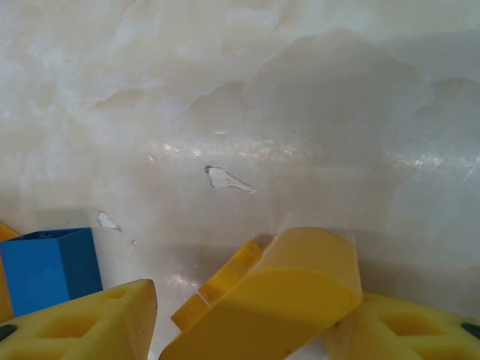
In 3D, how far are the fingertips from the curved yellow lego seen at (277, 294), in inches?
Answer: 1.2 inches
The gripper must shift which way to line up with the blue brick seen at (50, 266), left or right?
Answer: Left
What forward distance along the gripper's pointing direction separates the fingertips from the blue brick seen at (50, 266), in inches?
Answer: 0.6 inches
